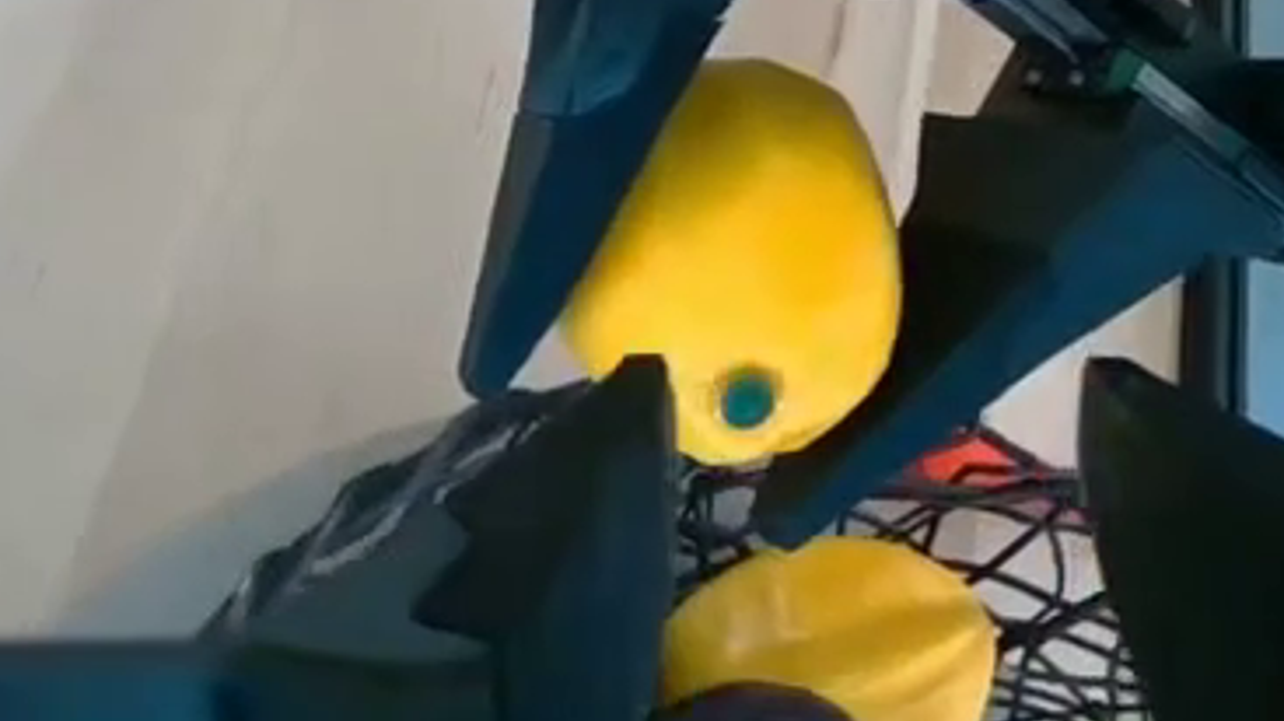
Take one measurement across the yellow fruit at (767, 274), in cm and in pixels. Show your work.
Actual size ~ 3.6 cm
Endpoints: (629, 200), (890, 341)
Size in the image = sqrt((890 - 629)**2 + (341 - 200)**2) = 297 px
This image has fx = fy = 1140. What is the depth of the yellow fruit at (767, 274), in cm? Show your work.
Depth = focal length * actual size / size in the image = 1140 * 3.6 / 297 = 13.8 cm
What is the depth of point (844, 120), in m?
0.144
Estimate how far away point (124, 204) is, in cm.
31.1
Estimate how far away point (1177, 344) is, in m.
0.500
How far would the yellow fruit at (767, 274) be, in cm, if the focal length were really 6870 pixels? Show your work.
Depth = focal length * actual size / size in the image = 6870 * 3.6 / 297 = 83.3 cm
